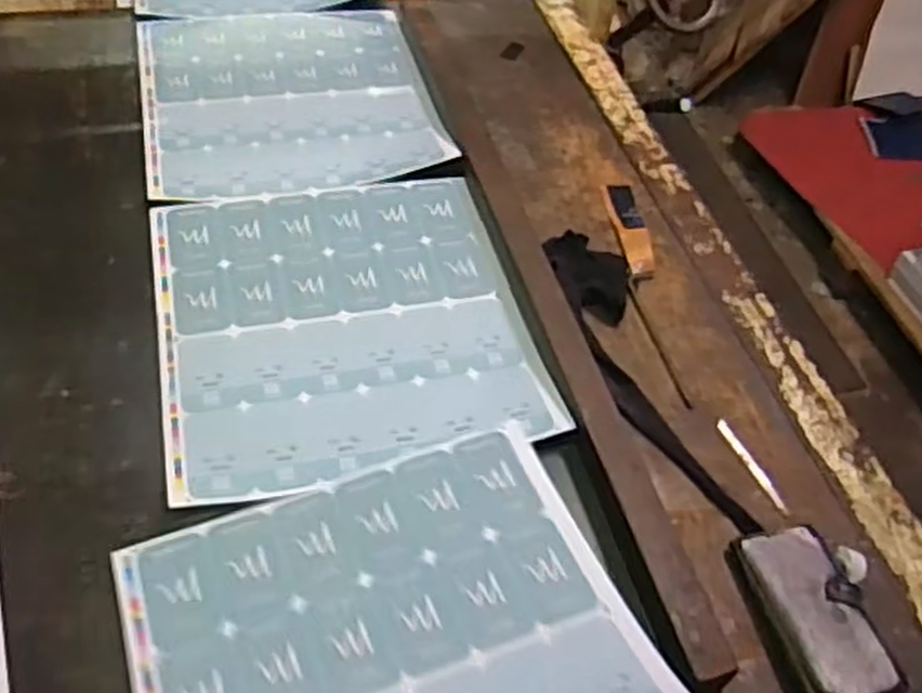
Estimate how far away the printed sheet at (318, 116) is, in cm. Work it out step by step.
Edges: (145, 173), (461, 153)
Real span ≈ 40.7 cm
Apparent span = √((461 − 145)² + (173 − 153)²) = 317 px
Focal length ≈ 870 px
Depth = focal length × real span / apparent span = 870 × 40.7 / 317 = 111.7 cm
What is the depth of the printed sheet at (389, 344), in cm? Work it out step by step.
Edges: (164, 461), (574, 421)
Real span ≈ 41.5 cm
Apparent span = √((574 − 164)² + (461 − 421)²) = 412 px
Depth = focal length × real span / apparent span = 870 × 41.5 / 412 = 87.6 cm
